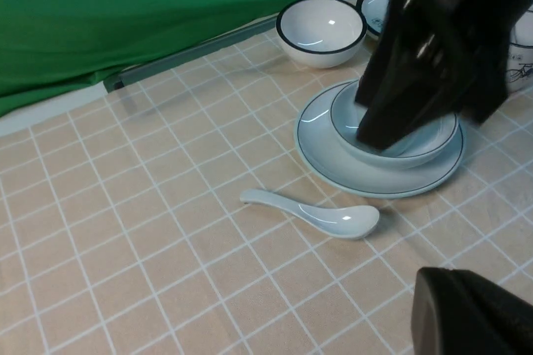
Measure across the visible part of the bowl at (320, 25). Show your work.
True size: about 10.6 cm
Edge pixels: (278, 34), (365, 34)
Size in pixels = 365 - 278 = 87 px
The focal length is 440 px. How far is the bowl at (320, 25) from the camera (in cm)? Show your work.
Depth = focal length * true size / size in pixels = 440 * 10.6 / 87 = 53.6 cm
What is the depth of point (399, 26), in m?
0.231
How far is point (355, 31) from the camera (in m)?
0.564
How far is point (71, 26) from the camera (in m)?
0.544
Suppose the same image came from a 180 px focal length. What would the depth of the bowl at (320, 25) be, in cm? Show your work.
Depth = focal length * true size / size in pixels = 180 * 10.6 / 87 = 21.9 cm
